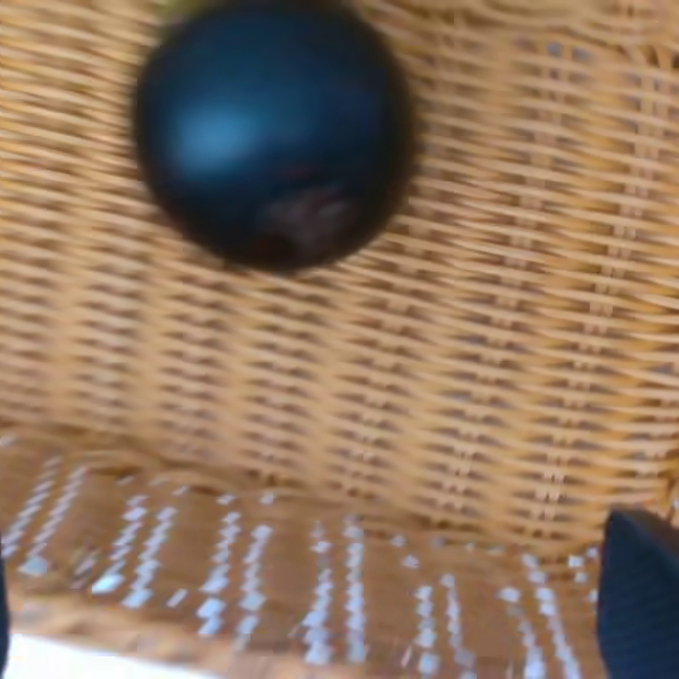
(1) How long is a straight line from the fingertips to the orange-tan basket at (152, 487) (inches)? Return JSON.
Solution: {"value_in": 5.2}
